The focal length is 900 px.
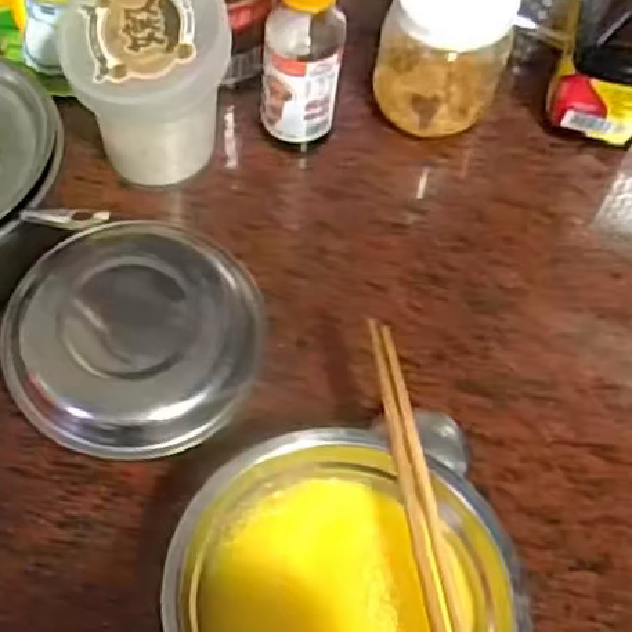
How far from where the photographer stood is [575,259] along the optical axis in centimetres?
61.6

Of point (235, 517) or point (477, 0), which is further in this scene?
point (477, 0)

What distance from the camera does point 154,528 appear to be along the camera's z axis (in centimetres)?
50.2

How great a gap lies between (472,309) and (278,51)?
0.204m

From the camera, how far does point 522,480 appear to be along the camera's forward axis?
21.31 inches

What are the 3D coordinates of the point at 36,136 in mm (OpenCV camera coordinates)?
(-169, -109, 531)

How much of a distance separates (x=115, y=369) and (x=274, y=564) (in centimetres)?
13.8

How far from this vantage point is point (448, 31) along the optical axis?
1.948 feet

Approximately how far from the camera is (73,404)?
1.612 feet

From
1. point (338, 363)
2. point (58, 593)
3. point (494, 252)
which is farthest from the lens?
point (494, 252)

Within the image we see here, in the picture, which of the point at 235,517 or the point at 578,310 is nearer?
the point at 235,517

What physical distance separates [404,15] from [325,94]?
67 millimetres

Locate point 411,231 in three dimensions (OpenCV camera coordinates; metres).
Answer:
(0.060, -0.055, 0.616)

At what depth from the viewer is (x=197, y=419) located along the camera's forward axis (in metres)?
0.497

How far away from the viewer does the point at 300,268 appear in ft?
1.934

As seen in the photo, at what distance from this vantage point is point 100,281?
1.662 ft

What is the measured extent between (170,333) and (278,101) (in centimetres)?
18.4

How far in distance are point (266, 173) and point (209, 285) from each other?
0.477 feet

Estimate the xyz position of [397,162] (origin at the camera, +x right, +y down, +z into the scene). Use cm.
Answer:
(5.3, -10.4, 63.8)

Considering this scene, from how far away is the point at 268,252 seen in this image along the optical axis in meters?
0.594

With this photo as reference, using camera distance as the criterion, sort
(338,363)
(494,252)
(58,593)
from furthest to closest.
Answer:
(494,252)
(338,363)
(58,593)

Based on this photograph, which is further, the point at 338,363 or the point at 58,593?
the point at 338,363

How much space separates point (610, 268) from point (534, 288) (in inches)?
1.90
